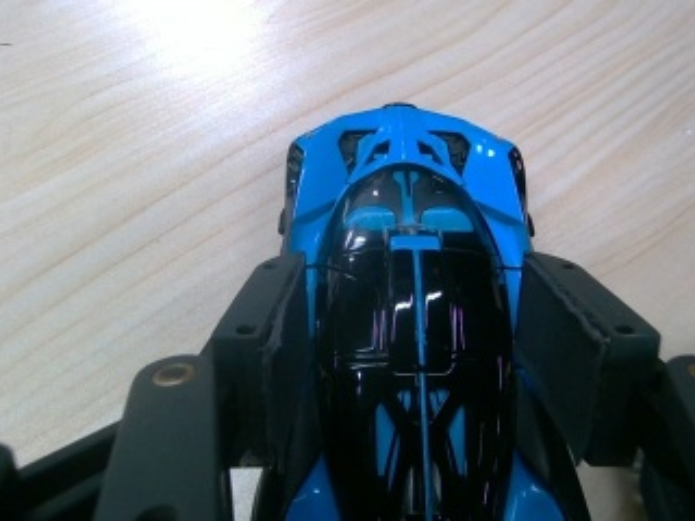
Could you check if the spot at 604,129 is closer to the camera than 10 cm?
No

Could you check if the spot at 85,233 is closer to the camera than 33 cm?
Yes

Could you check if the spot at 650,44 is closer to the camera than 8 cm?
No

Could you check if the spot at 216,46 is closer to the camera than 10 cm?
No

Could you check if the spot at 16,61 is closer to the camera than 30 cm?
Yes

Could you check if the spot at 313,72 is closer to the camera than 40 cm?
Yes

